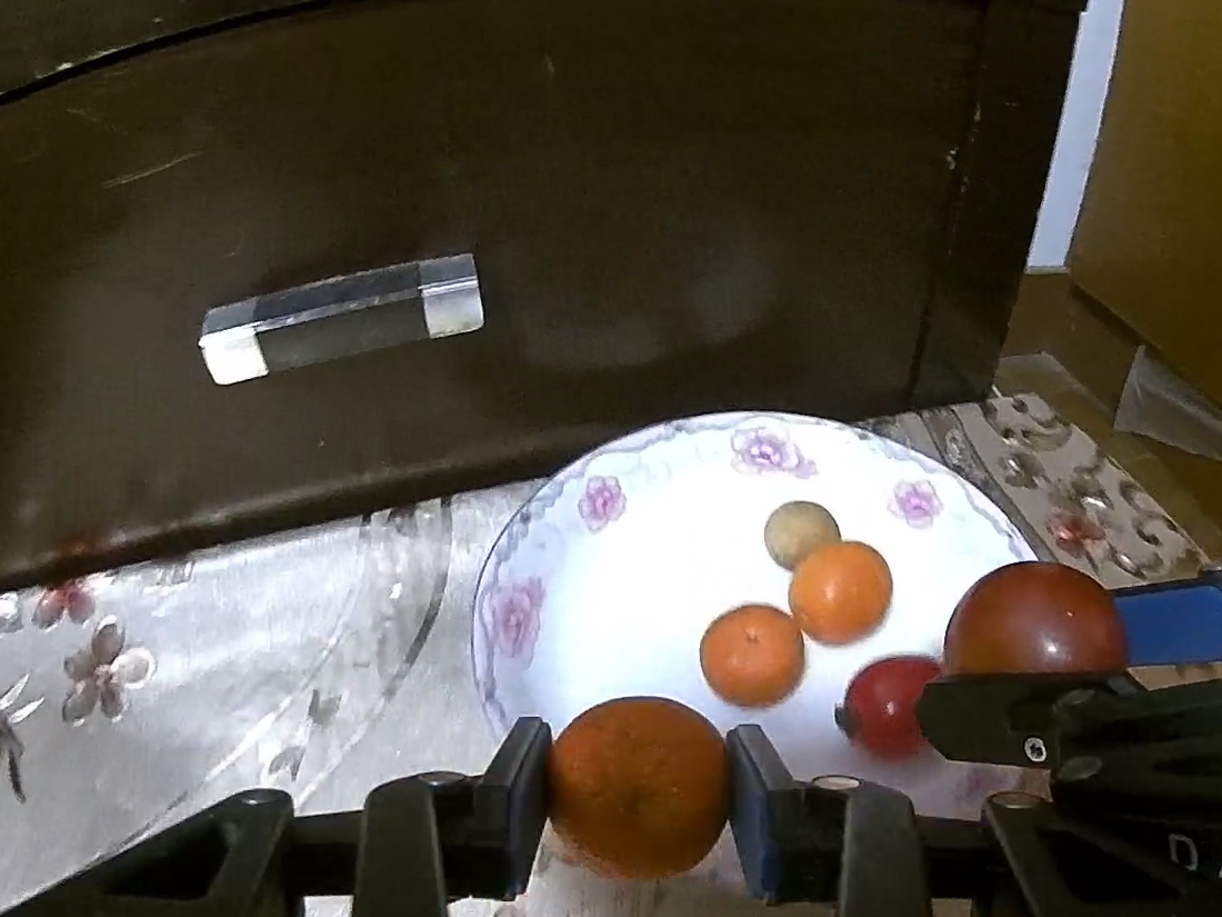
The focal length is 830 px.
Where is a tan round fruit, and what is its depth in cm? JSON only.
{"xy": [801, 530], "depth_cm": 27.0}
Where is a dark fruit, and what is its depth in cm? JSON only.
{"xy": [1035, 628], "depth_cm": 15.3}
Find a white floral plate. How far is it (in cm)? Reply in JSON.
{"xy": [635, 509], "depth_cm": 29.1}
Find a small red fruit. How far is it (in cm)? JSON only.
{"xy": [891, 700], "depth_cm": 21.9}
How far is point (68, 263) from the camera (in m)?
0.20
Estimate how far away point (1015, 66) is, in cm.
24.1
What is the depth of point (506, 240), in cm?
25.0
